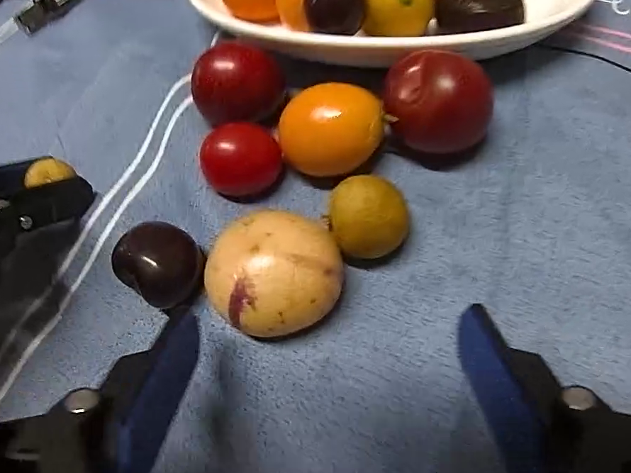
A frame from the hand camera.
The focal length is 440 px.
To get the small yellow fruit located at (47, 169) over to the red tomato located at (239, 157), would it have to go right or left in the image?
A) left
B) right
B
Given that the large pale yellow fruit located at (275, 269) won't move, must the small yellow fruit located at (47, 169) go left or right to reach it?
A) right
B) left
A
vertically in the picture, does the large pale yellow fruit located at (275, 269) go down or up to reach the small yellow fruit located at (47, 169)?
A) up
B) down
A
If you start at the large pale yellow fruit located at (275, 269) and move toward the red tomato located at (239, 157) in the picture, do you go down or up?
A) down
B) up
B
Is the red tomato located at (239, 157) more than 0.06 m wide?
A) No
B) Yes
A
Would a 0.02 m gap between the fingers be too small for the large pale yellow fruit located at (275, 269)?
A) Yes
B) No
A
